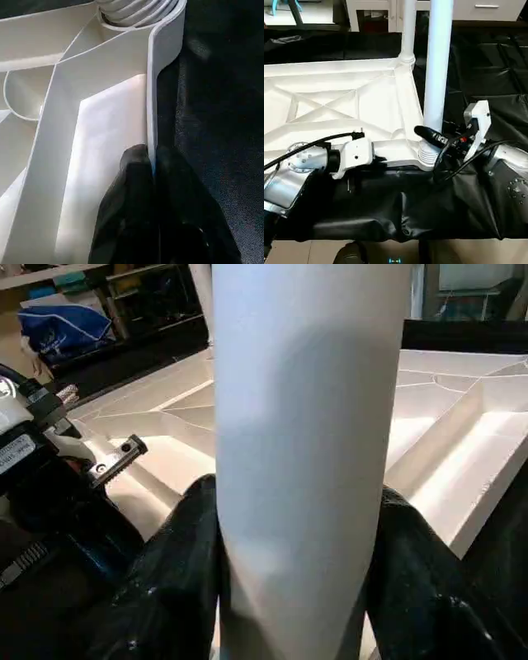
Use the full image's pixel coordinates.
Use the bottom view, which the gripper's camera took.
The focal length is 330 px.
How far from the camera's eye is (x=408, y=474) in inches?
8.40

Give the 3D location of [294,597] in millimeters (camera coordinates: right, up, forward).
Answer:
(6, -26, 65)

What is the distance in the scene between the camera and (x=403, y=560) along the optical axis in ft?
0.205

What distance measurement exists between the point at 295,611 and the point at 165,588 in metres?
0.028

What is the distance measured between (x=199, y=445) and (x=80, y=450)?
0.477 ft

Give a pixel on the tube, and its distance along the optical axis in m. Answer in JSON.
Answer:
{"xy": [305, 412], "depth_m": 0.051}

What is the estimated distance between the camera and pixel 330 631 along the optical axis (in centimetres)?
7.0

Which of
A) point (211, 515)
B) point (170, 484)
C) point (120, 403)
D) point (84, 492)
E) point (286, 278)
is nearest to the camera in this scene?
point (286, 278)

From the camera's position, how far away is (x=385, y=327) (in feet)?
0.159

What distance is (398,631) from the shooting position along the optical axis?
2.52 inches

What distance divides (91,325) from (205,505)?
1.402 m

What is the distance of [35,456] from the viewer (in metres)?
0.162

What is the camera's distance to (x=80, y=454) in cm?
21.5

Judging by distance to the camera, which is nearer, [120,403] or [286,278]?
[286,278]

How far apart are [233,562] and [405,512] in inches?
1.49

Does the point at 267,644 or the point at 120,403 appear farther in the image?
the point at 120,403

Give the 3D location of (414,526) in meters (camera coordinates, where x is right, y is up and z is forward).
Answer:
(0.031, -0.012, 0.067)

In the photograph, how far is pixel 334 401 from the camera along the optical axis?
0.051 metres
